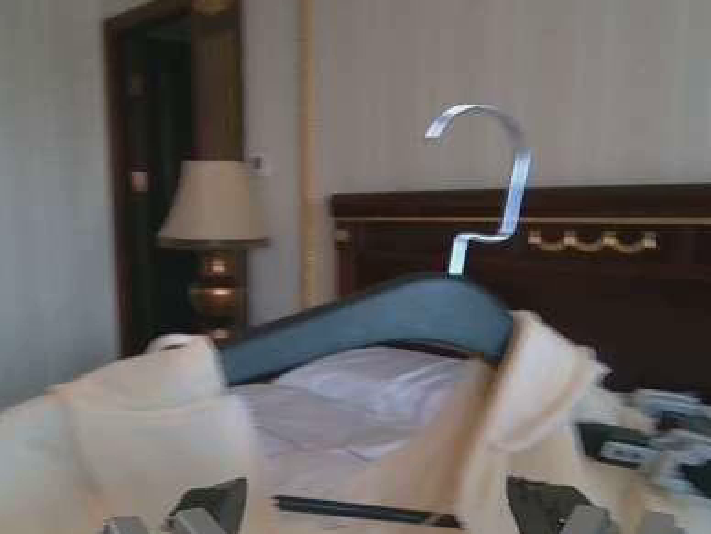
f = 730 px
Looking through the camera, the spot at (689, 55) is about 184 centimeters away.
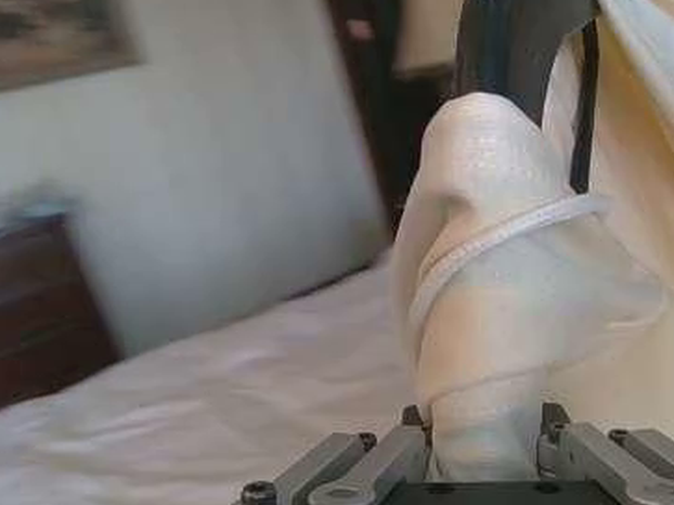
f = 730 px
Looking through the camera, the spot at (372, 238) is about 412 centimeters away.
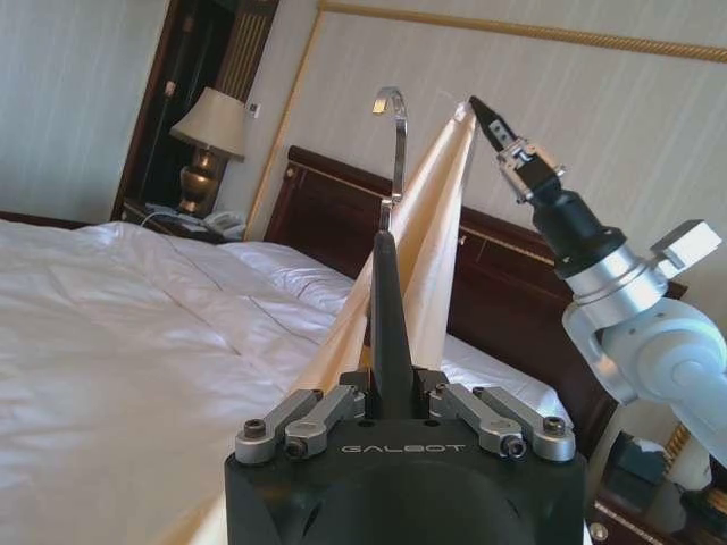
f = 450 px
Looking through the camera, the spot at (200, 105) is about 252 centimeters away.
